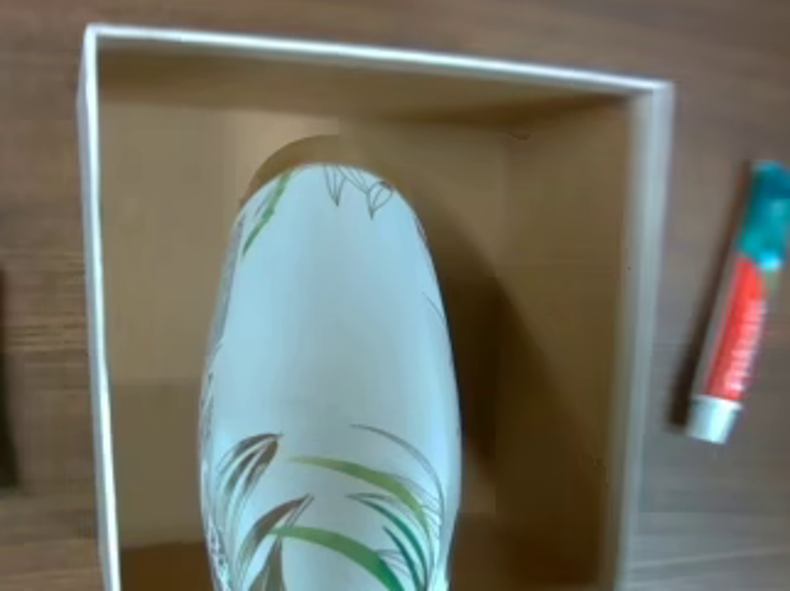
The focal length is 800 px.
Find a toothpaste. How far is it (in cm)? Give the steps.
Pixel: (761, 246)
Edge pixels: (704, 440), (782, 169)
Apparent size = √((782 - 704)² + (440 - 169)²) = 282 px
True size ≈ 14.2 cm
Depth = focal length · true size / apparent size = 800 · 14.2 / 282 = 40.3 cm
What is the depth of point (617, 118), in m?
0.28
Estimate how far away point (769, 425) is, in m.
0.44
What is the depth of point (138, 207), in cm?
31.3
